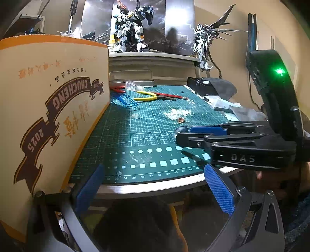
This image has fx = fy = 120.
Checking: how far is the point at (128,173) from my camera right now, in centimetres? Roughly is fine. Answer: 13
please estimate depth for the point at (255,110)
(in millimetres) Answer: 870
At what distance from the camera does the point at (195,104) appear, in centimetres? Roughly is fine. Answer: 32
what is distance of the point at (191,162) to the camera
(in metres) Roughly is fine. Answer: 0.15
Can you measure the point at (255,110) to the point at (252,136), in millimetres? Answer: 1228
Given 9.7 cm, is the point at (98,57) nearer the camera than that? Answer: No
